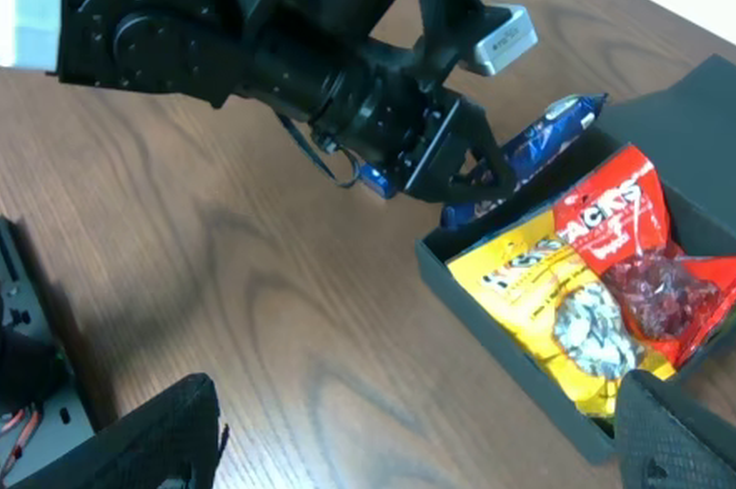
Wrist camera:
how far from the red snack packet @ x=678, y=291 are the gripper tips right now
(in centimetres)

36.2 cm

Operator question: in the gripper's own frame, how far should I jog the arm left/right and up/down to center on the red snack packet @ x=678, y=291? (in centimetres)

19.7 cm to the right, 14.4 cm down

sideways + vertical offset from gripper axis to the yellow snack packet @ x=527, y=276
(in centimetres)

8.4 cm to the right, 13.4 cm down

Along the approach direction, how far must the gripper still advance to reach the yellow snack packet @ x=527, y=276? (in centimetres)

27.1 cm

